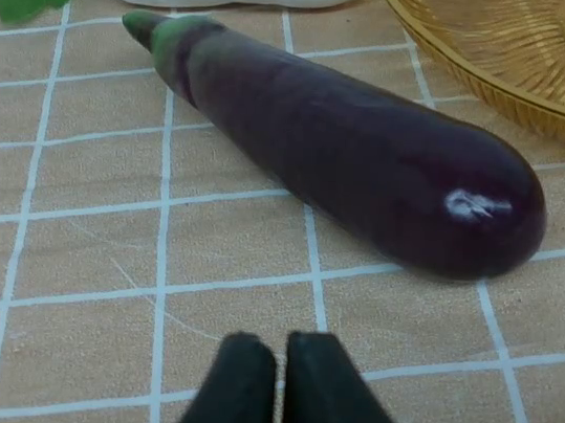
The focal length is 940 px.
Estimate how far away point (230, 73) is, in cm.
30.2
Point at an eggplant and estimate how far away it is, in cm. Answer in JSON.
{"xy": [399, 170], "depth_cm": 25.0}
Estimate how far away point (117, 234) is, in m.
0.301
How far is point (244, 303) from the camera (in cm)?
27.4
